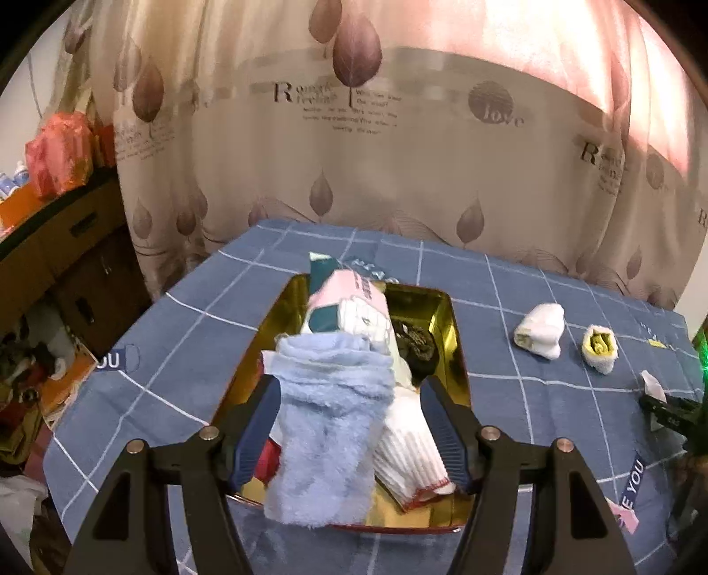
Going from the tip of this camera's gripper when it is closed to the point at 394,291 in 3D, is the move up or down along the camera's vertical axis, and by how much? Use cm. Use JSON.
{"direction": "up", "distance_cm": 5.0}

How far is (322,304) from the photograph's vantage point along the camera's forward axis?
194 millimetres

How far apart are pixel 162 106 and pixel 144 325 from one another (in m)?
0.470

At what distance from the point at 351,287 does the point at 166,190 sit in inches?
21.75

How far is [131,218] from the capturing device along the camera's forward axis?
425 millimetres

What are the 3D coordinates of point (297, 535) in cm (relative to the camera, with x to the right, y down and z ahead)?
(-3.5, 15.5, 13.1)

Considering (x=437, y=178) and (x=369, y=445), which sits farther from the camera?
(x=437, y=178)

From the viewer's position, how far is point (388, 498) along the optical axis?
159 millimetres

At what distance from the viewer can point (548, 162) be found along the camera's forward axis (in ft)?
1.058

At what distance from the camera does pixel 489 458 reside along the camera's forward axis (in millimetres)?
63

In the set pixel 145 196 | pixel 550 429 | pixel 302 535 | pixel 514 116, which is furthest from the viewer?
pixel 145 196

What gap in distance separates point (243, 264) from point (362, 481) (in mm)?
351

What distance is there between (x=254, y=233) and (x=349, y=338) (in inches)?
15.57

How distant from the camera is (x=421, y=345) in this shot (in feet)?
0.831

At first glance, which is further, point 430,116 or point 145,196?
point 145,196

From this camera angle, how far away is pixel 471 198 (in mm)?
416

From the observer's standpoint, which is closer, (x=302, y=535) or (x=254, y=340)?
(x=302, y=535)

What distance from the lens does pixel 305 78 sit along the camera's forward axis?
0.336m

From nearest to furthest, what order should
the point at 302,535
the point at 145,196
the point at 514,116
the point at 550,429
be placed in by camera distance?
the point at 302,535 → the point at 550,429 → the point at 514,116 → the point at 145,196

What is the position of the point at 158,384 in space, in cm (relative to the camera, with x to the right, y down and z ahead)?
(-19.4, 8.0, 21.9)

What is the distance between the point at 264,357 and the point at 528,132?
1.616ft

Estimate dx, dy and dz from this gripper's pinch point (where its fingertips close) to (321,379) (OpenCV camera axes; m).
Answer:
(-0.015, 0.004, 0.007)

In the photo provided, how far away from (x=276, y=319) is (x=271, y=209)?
35.7cm

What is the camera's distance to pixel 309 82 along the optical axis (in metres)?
0.340

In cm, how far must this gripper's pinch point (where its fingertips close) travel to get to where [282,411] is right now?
4.3

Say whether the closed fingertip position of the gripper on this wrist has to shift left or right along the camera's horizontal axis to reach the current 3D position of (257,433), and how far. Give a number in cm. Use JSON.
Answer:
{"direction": "left", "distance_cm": 3.2}

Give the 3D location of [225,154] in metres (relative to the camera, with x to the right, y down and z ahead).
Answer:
(-0.238, -0.292, 0.427)
